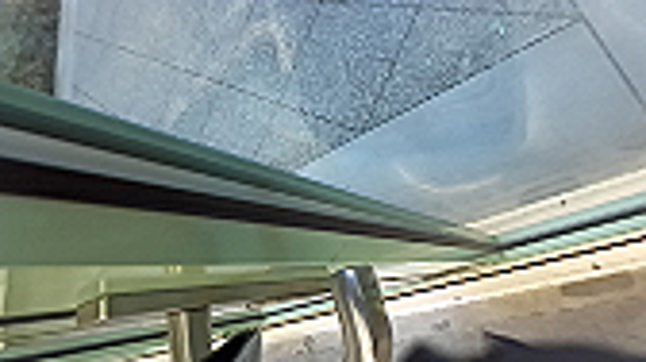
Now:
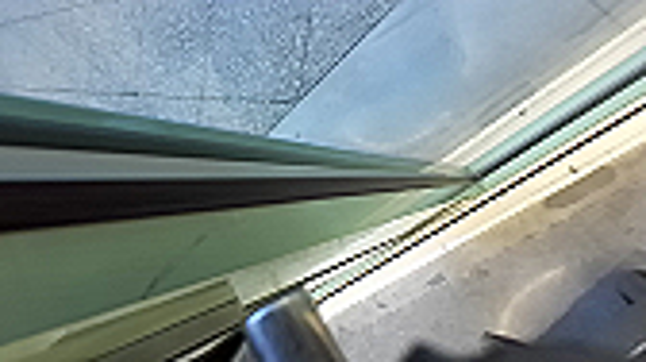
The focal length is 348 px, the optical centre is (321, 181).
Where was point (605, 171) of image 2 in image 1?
[625, 277]
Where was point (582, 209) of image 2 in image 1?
[594, 304]
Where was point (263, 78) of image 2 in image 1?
[337, 103]
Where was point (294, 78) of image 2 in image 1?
[364, 111]
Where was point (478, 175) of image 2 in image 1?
[504, 245]
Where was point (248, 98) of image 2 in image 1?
[319, 116]
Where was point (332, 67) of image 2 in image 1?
[403, 111]
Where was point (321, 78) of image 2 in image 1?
[389, 118]
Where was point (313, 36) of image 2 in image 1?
[392, 79]
